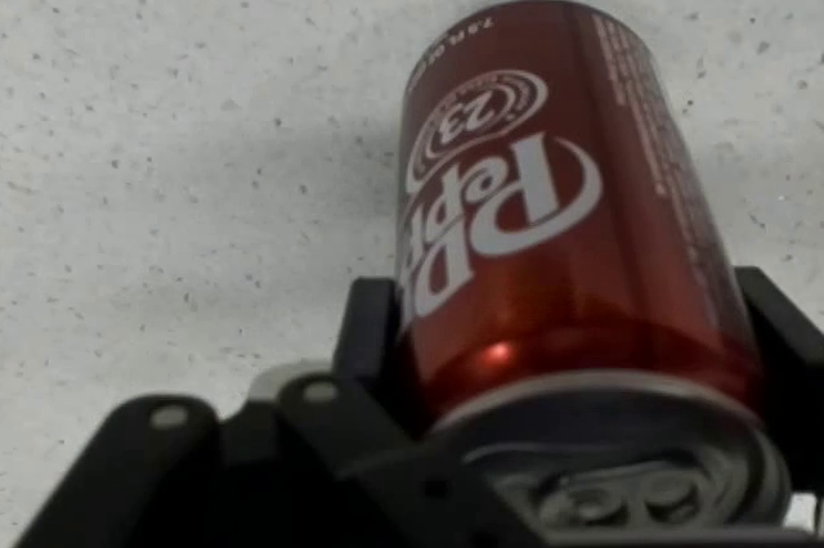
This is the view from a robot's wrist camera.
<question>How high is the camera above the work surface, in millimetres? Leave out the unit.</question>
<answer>202</answer>
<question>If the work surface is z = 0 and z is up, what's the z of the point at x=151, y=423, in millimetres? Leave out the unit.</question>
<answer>131</answer>
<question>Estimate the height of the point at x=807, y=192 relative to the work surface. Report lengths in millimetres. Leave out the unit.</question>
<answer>0</answer>
